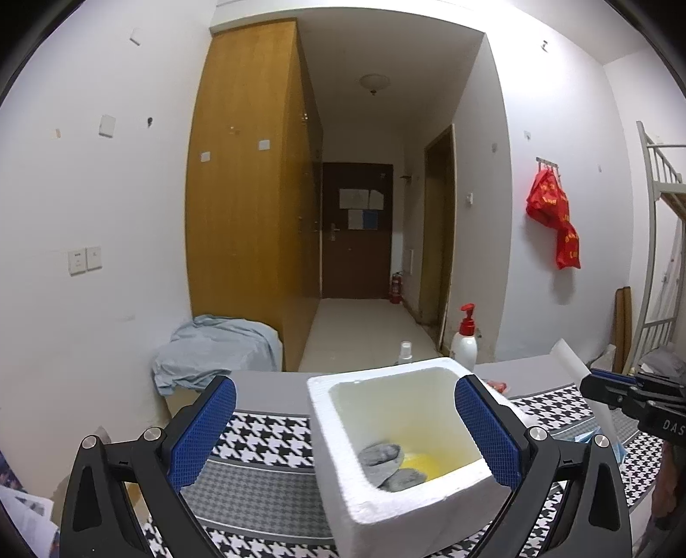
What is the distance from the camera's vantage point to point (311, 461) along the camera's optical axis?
1.030 ft

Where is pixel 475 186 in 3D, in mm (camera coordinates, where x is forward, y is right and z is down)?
(1658, 939, -681)

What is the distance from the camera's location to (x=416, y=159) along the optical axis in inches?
119.37

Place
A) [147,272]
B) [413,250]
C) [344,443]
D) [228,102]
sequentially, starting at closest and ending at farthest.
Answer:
[344,443] → [147,272] → [228,102] → [413,250]

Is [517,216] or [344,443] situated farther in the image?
[517,216]

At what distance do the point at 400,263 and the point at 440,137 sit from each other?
6.969 ft

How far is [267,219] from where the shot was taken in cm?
134.7

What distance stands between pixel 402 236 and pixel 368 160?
1.246m

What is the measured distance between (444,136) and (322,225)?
222.7 centimetres

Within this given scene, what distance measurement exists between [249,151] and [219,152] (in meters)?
0.189

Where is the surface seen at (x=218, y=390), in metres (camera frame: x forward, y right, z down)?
(0.091, -0.050, 0.044)

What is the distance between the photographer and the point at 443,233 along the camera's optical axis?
98.63 inches

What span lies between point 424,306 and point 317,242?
1.584m

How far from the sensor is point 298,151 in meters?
1.771

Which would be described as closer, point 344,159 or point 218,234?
point 218,234

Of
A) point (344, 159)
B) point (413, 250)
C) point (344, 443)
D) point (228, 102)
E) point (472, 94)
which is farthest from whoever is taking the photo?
point (344, 159)

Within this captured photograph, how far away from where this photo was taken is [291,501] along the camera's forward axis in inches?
9.38

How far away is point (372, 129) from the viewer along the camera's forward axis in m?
3.576

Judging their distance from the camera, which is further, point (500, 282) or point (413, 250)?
point (413, 250)

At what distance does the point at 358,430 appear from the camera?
0.880 ft

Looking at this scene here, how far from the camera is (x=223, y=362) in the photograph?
1.042 metres

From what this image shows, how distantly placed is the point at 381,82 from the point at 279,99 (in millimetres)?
1409

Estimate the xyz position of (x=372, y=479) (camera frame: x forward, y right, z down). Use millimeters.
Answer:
(235, 33, 223)
